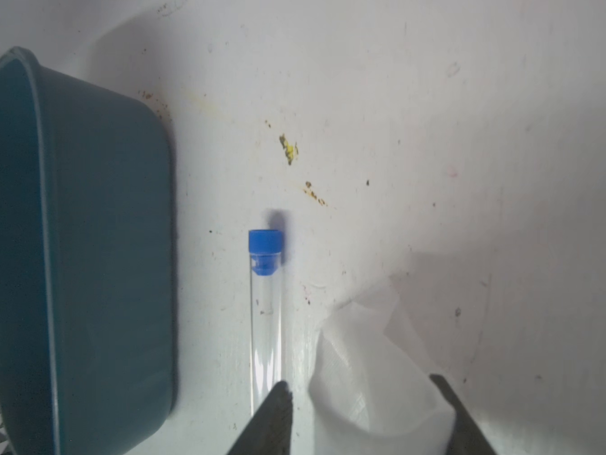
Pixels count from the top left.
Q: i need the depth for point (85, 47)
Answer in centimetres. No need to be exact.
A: ~30 centimetres
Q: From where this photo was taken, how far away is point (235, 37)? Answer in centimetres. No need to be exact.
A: ~17 centimetres
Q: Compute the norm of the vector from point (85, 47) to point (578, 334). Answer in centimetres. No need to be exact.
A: ~40 centimetres
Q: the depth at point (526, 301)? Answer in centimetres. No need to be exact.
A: ~9 centimetres
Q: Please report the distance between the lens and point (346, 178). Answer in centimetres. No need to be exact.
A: ~13 centimetres
